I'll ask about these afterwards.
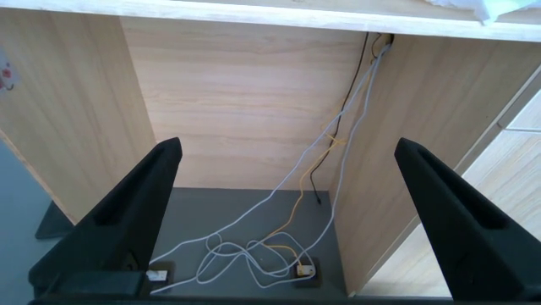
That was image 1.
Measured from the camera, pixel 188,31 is 31 inches away.
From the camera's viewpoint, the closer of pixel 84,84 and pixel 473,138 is pixel 473,138.
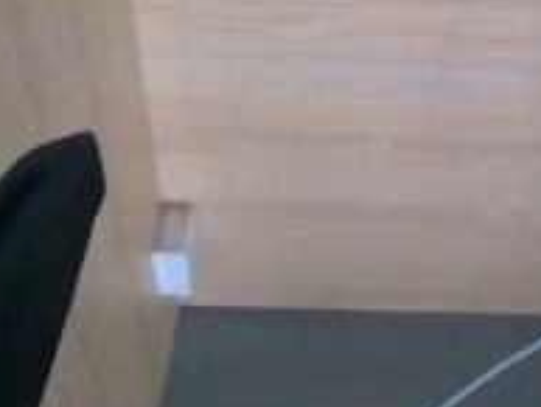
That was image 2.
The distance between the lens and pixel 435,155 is 42 inches.
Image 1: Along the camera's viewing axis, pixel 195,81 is 36 inches out.
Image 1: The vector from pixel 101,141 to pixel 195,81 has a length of 13 inches.
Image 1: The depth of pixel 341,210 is 45 inches.
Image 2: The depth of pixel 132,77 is 39 inches.
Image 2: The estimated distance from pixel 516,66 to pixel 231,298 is 20 inches.
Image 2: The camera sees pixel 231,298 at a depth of 51 inches.
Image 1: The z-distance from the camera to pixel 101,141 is 29 inches.
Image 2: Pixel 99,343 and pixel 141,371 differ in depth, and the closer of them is pixel 99,343.
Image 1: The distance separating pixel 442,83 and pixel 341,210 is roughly 26 inches.
